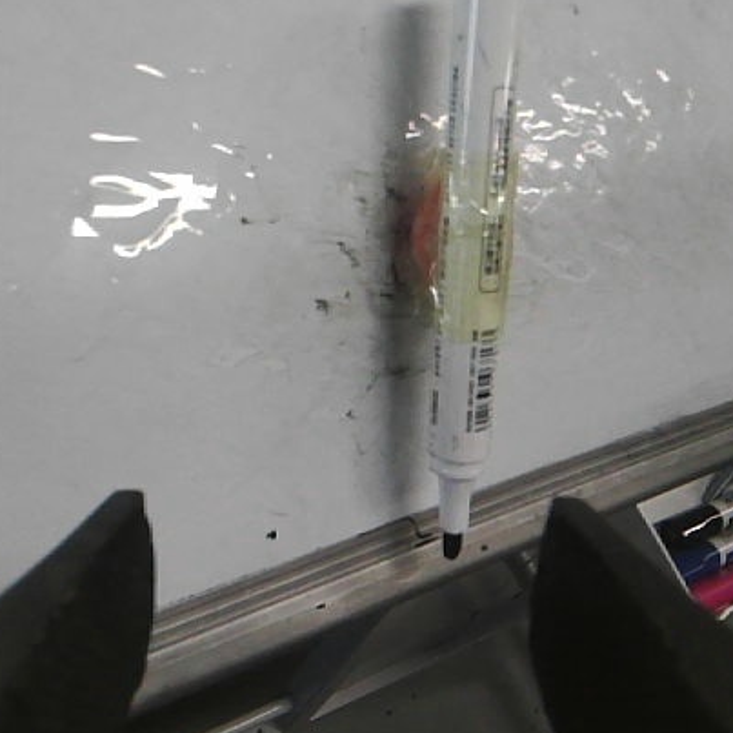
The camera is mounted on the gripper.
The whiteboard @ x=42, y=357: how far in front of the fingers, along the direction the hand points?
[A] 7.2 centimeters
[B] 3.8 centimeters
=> A
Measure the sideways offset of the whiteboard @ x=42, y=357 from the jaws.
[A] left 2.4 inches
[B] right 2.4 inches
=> A
